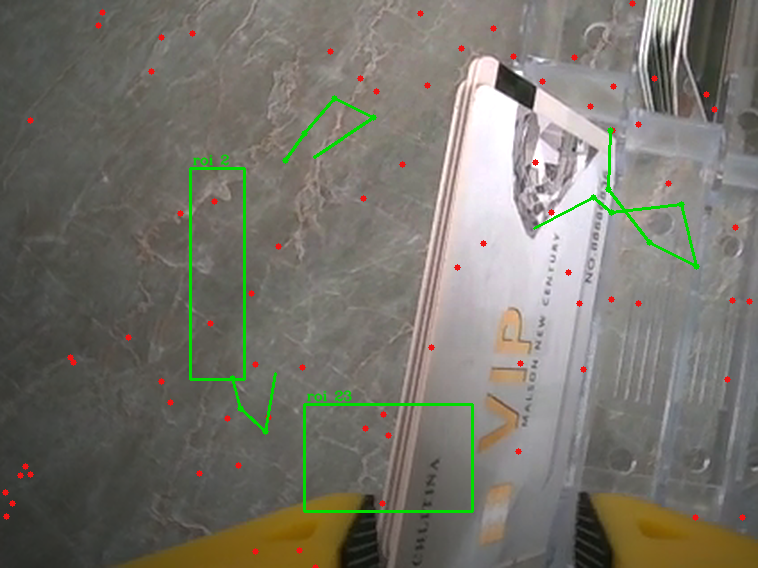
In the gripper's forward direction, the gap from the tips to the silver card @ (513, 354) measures 4.3cm.
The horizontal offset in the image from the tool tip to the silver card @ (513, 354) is 0.7cm to the right.
